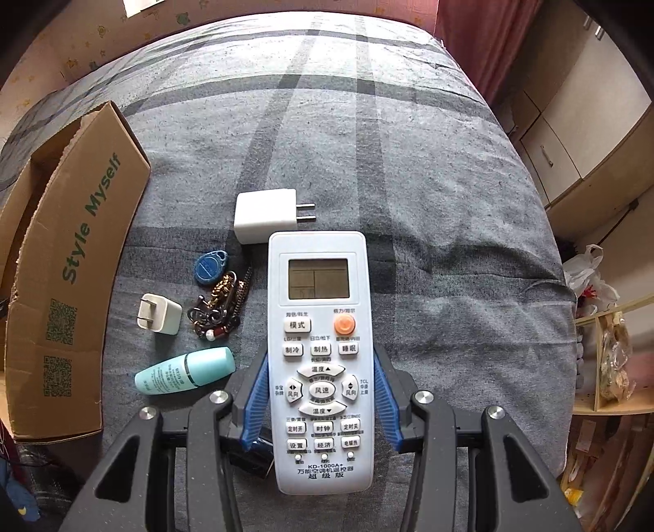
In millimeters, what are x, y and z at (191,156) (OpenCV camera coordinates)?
(-151, -147, 236)

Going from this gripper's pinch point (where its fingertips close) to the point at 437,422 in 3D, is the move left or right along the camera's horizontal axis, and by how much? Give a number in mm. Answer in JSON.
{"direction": "right", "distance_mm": 35}

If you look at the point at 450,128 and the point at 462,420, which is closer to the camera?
the point at 462,420

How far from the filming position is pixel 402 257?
20.2 cm

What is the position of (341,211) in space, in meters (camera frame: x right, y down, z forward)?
(0.016, -0.064, 0.214)

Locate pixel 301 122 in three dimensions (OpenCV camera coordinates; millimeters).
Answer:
(-25, -191, 255)

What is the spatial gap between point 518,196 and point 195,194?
1.203ft

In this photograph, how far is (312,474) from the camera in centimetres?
9.2

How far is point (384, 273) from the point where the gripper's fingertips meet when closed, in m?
0.094

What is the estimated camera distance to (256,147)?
23.9 centimetres

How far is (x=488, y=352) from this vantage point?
172mm

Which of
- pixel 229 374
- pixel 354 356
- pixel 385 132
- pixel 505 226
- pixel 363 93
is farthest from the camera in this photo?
pixel 363 93

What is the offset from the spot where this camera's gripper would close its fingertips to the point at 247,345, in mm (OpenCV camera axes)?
(-57, 9, 49)

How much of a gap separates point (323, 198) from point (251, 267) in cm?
8.9

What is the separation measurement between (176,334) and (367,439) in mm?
166

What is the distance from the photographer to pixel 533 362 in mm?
162

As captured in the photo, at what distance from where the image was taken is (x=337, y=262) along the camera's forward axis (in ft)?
0.380

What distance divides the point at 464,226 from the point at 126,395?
348 millimetres

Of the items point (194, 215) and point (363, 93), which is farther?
point (363, 93)

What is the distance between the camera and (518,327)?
17.4 centimetres

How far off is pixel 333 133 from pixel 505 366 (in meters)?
0.294

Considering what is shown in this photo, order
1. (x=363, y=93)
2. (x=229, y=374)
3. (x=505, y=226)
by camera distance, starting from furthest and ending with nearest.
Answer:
(x=363, y=93)
(x=505, y=226)
(x=229, y=374)

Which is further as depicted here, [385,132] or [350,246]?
[385,132]

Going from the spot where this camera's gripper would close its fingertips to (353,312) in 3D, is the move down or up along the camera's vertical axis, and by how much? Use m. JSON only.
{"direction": "up", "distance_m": 0.024}

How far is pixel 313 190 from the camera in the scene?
0.727 ft

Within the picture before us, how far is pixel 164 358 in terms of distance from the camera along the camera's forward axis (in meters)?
0.173
